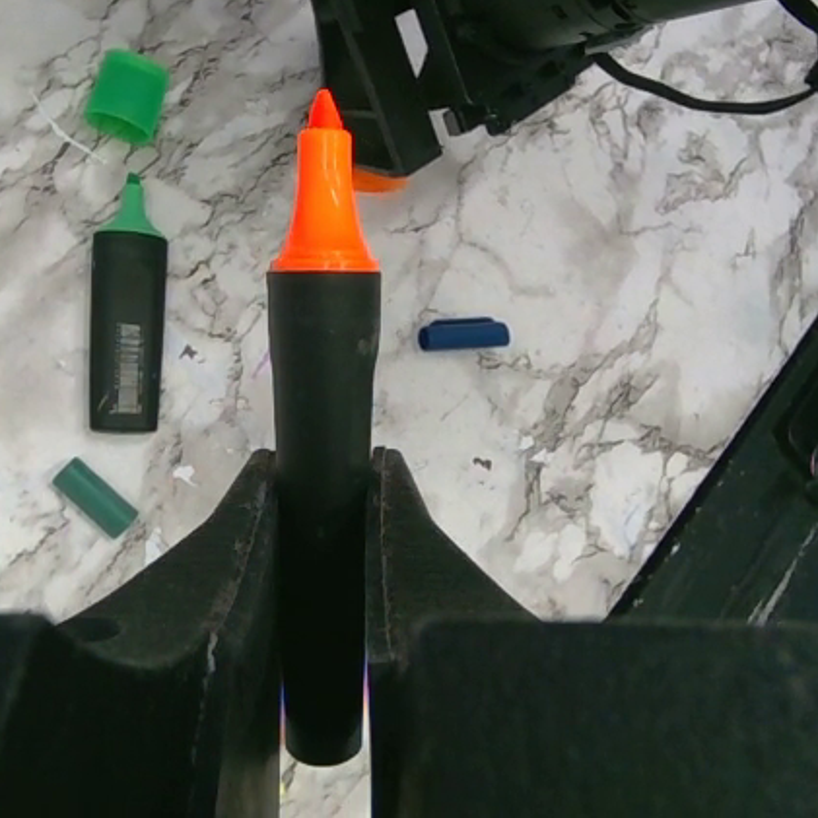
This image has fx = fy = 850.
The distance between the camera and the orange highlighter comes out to 11.5 cm.
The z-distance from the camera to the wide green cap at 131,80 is 32.5 cm.
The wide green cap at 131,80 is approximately 2.7 cm in width.
